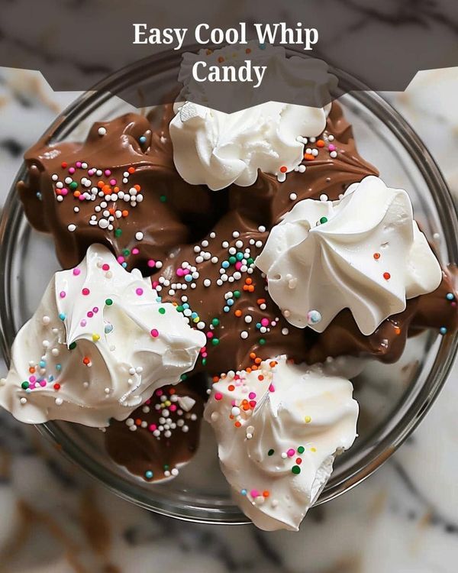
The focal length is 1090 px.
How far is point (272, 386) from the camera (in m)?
0.329
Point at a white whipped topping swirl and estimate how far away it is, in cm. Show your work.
Pixel: (349, 258)
Opposite edges: (268, 278), (425, 240)
Size in the image = √((425 - 268)² + (278 - 240)²) = 162 px
Physical size ≈ 4.8 cm
Depth = focal length · physical size / size in the image = 1090 · 4.8 / 162 = 32.3 cm
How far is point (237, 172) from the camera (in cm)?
33.1
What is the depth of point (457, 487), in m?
0.385
